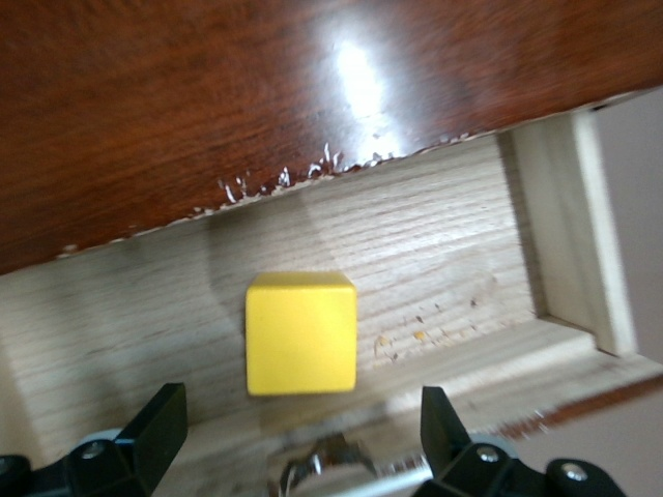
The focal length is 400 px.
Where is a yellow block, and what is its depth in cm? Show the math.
Position in the image: (301, 333)
Endpoints: (244, 333), (356, 333)
Span in pixels = 356 − 244 = 112 px
Physical span ≈ 5.1 cm
Depth = focal length × physical span / span in pixels = 400 × 5.1 / 112 = 18.2 cm
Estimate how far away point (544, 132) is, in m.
0.203
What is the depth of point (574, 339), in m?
0.208
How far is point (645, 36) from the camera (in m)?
0.147
